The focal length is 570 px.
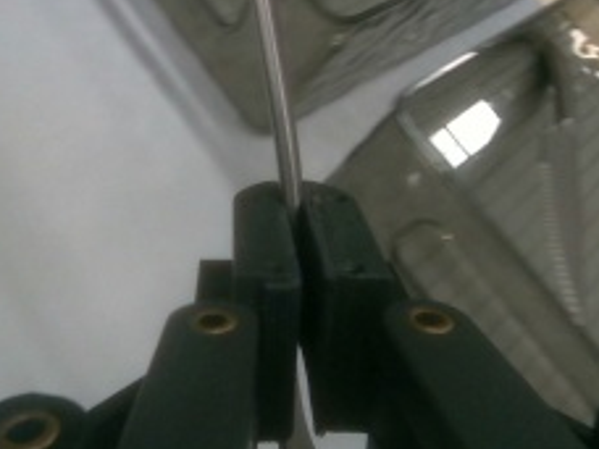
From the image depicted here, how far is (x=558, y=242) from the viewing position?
29.3 cm

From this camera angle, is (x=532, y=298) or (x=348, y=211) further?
(x=532, y=298)

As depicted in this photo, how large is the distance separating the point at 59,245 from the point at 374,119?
0.156 metres

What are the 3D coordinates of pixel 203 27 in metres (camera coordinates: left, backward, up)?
(0.039, -0.228, 0.081)

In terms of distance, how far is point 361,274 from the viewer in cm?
8.0

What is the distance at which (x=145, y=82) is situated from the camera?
0.233 metres

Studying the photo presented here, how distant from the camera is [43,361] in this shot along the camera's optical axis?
18.0cm

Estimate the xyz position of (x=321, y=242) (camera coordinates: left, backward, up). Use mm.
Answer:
(-3, -87, -3)

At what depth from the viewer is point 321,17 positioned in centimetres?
18.2

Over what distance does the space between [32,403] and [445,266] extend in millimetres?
158

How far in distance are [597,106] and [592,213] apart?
7.6 centimetres

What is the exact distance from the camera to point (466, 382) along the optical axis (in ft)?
0.210

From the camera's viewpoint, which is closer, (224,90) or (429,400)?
(429,400)

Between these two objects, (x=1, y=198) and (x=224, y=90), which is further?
(x=224, y=90)

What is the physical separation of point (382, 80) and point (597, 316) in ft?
0.493

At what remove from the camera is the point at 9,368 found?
17.5 centimetres

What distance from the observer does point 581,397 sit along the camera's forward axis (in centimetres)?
18.5
